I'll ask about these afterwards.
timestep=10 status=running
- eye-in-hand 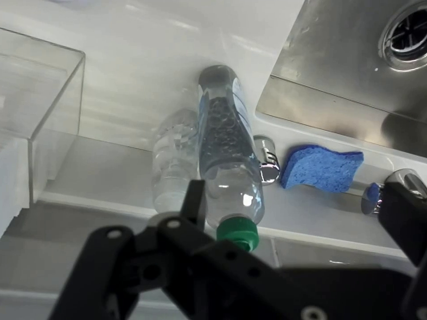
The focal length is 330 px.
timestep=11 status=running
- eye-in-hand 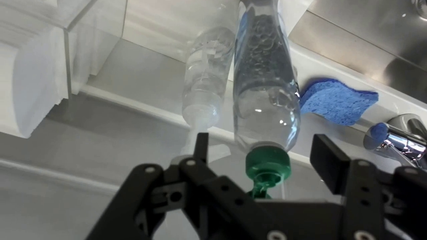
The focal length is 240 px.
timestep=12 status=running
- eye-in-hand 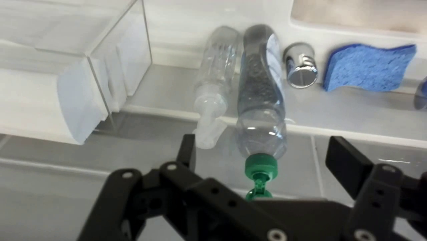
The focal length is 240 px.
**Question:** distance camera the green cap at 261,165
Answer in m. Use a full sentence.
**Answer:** The distance between the lens and the green cap at 261,165 is 0.220 m.

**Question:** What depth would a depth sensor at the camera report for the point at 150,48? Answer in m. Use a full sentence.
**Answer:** The camera is separated from the point at 150,48 by 0.400 m.

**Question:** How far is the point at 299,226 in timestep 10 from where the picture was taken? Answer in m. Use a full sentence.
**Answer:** The distance between the lens and the point at 299,226 in timestep 10 is 0.434 m.

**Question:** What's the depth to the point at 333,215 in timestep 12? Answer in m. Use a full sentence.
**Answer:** The distance between the lens and the point at 333,215 in timestep 12 is 0.088 m.

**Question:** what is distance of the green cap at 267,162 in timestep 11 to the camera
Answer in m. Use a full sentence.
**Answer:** As far as I can tell, the green cap at 267,162 in timestep 11 is 0.159 m from the camera.

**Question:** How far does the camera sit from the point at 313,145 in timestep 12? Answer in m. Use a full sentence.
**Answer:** The distance between the lens and the point at 313,145 in timestep 12 is 0.338 m.

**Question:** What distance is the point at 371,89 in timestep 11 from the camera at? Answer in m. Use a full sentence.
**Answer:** From the lens, the point at 371,89 in timestep 11 is about 0.379 m away.

